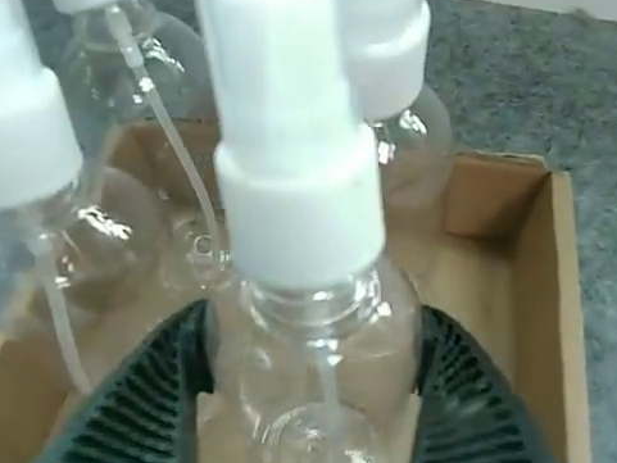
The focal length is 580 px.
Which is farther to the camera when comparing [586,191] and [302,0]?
[586,191]

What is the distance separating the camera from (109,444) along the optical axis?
8.0 centimetres

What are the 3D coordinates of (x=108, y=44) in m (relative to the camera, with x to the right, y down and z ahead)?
(-0.048, -0.045, 0.139)

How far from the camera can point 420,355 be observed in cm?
11.0

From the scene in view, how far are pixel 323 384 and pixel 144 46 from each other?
0.306 feet

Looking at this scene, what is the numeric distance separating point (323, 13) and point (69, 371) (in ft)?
0.37

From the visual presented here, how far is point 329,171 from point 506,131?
19.4 cm

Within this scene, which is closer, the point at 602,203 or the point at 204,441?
the point at 204,441

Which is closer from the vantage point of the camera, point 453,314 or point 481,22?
point 453,314

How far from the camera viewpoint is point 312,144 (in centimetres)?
6.8

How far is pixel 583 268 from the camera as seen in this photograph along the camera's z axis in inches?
8.05

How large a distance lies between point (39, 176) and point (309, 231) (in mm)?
50

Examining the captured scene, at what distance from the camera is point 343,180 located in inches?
2.82

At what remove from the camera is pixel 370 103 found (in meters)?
0.11

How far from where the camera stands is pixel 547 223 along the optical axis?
0.17m

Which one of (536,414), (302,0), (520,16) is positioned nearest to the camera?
(302,0)

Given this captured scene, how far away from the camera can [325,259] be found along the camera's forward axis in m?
0.08

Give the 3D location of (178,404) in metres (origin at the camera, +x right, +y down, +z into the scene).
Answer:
(-0.020, 0.026, 0.090)

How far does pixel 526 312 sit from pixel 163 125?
122 millimetres

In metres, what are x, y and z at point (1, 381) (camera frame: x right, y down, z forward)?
(-0.083, 0.041, 0.161)

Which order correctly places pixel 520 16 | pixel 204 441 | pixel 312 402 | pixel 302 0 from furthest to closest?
pixel 520 16 → pixel 204 441 → pixel 312 402 → pixel 302 0

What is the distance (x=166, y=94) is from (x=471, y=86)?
16.0 cm

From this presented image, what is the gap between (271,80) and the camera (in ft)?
0.21
